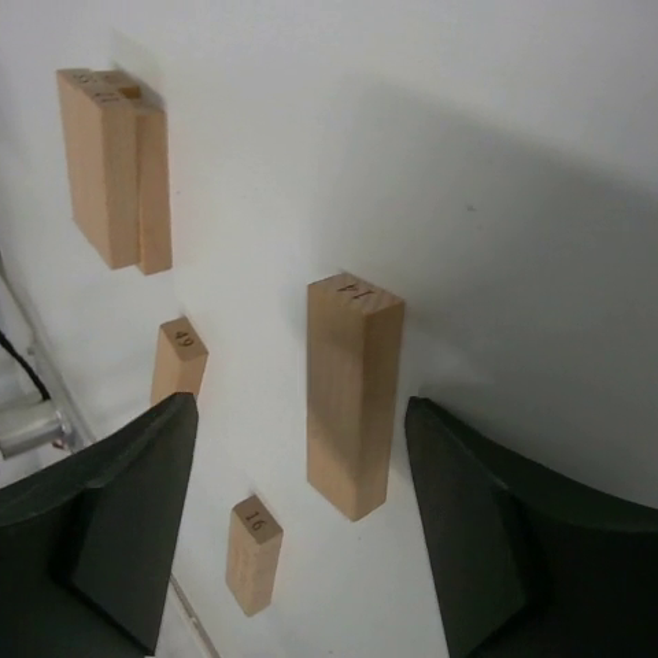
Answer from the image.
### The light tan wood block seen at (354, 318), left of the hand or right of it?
Right

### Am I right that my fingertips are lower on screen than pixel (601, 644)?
No

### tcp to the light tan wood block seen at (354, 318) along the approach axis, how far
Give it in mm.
Around 15 mm

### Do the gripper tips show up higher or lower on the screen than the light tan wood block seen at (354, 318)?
Lower

